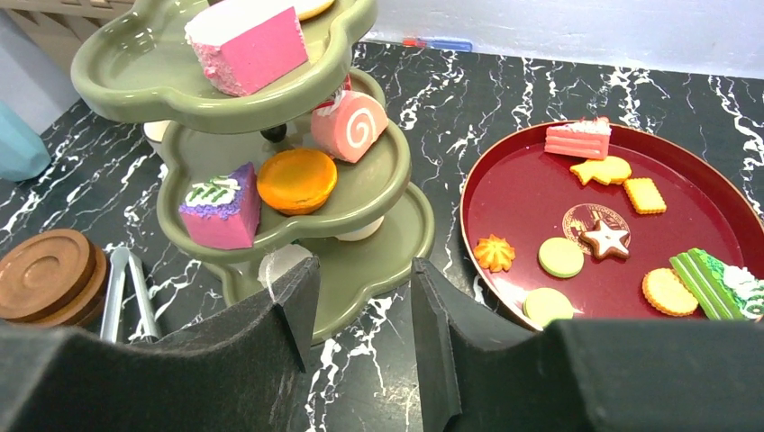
In the left-right direction, how far is the pink roll @ <349, 123> from the fingers, in cm? 1.7 centimetres left.
Range to the pink roll @ <349, 123>, in cm? About 31.4 centimetres.
